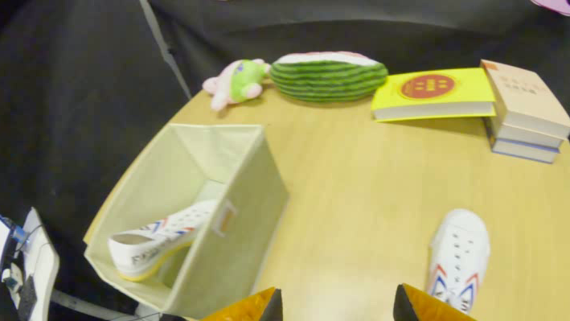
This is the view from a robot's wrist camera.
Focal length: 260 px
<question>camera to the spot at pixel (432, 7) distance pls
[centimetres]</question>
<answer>50.2 cm</answer>
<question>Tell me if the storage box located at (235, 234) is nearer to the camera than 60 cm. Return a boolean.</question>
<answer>true</answer>
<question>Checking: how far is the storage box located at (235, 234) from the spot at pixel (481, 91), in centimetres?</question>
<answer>55.5 cm</answer>
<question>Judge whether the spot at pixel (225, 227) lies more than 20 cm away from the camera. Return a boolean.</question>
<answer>true</answer>
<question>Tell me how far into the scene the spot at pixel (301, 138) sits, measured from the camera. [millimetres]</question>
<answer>578 mm</answer>
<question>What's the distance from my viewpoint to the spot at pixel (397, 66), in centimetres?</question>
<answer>70.2 cm</answer>
